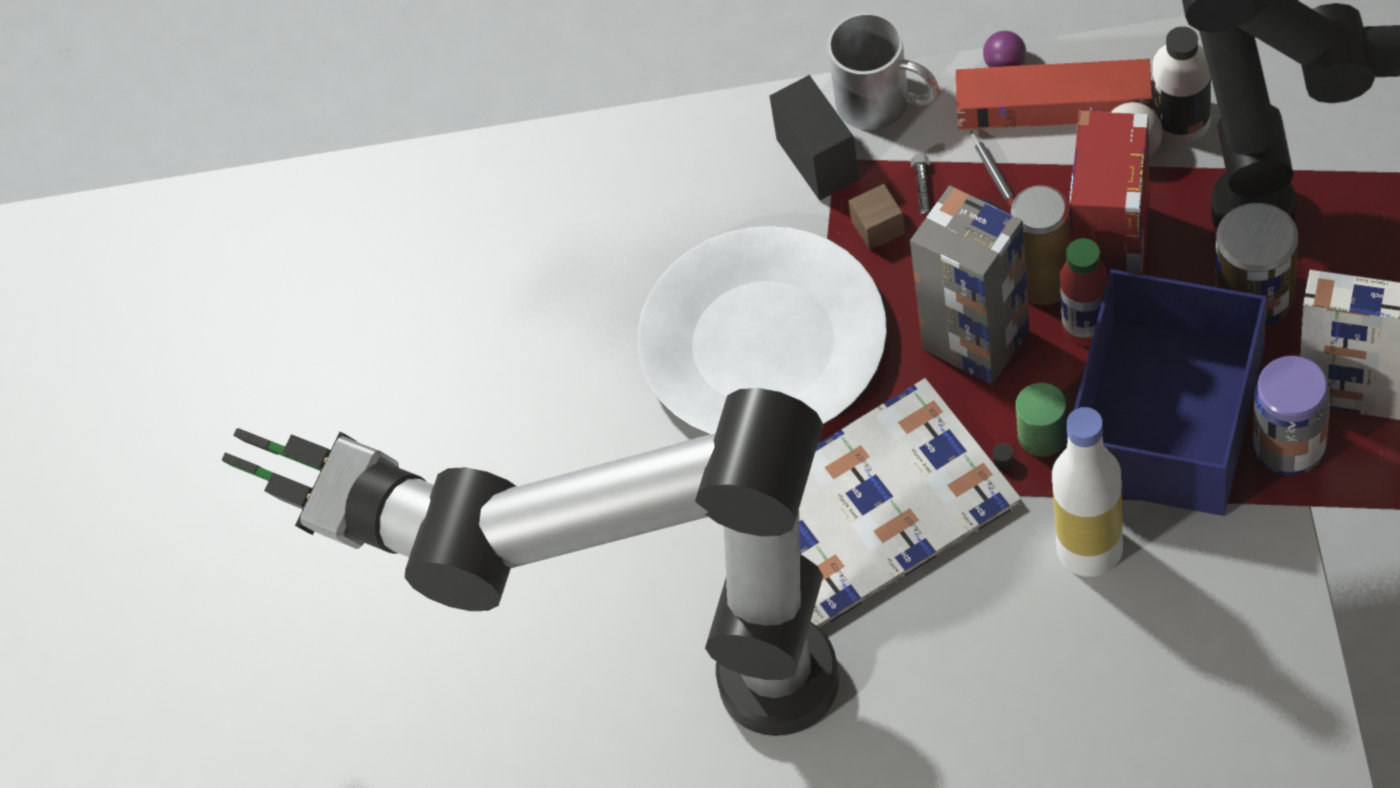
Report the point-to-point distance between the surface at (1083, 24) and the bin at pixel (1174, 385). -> 129 cm
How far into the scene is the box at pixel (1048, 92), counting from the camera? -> 361 cm
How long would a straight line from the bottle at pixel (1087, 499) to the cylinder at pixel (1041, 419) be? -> 16 cm
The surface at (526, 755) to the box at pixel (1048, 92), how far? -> 83 cm
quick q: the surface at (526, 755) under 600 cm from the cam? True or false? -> True
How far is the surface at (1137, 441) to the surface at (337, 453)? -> 76 cm
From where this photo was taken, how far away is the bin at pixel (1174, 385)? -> 348 cm
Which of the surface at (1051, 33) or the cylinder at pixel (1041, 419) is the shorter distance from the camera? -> The cylinder at pixel (1041, 419)
